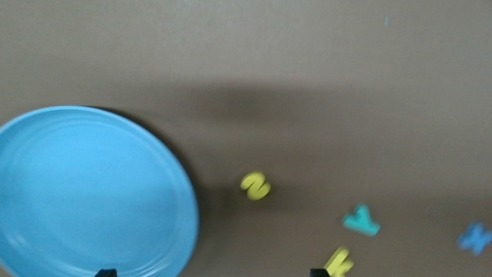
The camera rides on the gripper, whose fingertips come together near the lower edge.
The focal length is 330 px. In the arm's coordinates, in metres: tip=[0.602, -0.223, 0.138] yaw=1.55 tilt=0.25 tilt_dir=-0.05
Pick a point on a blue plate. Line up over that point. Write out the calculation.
Blue plate: pixel (78, 193)
Spot straight below the gripper: (224, 168)
Offset right in the picture ≈ -0.135 m
Offset up in the picture ≈ -0.019 m
Picture right, in the arm's axes = (cos(yaw), sin(yaw)) = (cos(1.55), sin(1.55)) = (0.021, 1.000)
Picture up, in the arm's axes = (-sin(yaw), cos(yaw)) = (-1.000, 0.021)
Move = offset right * picture right + offset up * picture up = -0.135 * (0.021, 1.000) + (-0.019) * (-1.000, 0.021) = (0.016, -0.135) m
Goal = tip + move = (0.602, -0.223) + (0.016, -0.135) = (0.618, -0.358) m
Length of the move = sqrt(0.016^2 + (-0.135)^2) = 0.136 m
Lined up already (within 0.02 m)? 0.136 >= 0.02, so no
